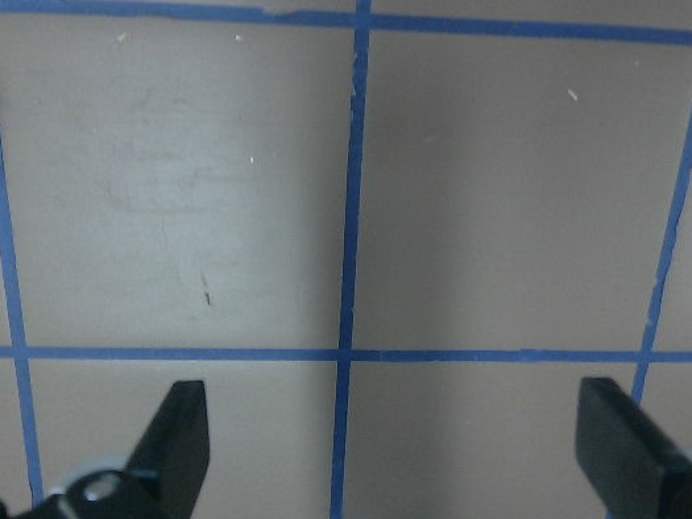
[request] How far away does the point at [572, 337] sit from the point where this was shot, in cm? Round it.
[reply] 49 centimeters
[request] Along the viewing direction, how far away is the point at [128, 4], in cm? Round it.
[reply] 38 centimeters
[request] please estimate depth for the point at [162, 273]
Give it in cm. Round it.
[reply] 45 centimeters
